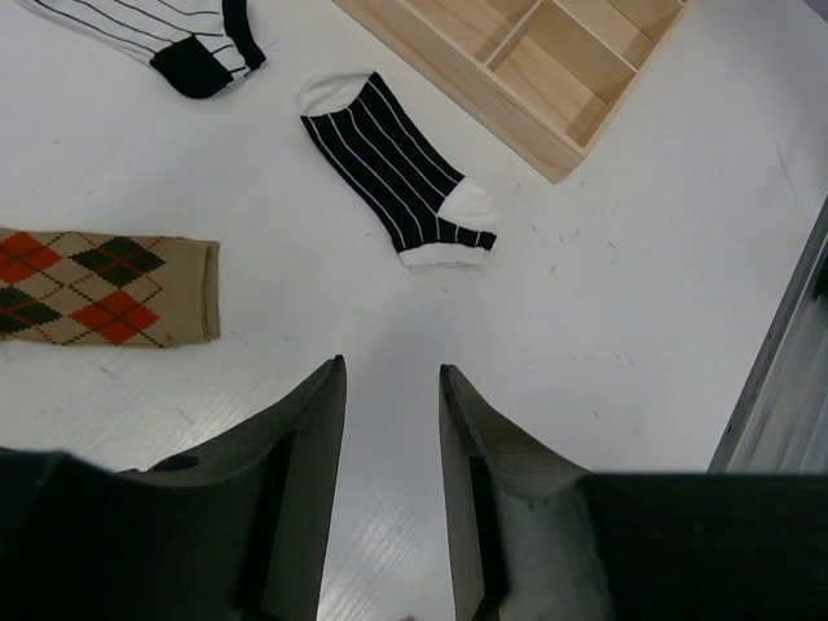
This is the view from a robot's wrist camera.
Moving the wooden tray seen at (545, 70) the greatest distance sideways to touch a side border, which border, left or right, would it touch?
A. left
B. right
A. left
Suppose the wooden tray seen at (545, 70) gets flicked horizontally so it leaves the picture as soon as possible. Does it go right or left?
A. right
B. left
A. right
